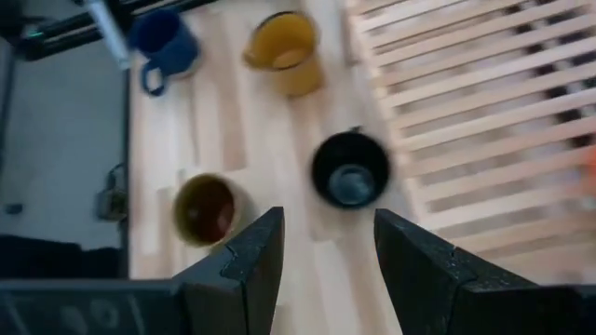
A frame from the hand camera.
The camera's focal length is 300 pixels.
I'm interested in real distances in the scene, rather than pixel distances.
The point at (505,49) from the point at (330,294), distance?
14.9 inches.
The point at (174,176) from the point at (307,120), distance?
10.6 inches.
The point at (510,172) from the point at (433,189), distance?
2.8 inches.
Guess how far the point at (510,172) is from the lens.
11.2 inches.
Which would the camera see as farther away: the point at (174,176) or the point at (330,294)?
The point at (174,176).
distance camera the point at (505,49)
12.7 inches.
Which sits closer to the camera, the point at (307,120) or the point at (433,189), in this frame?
The point at (433,189).
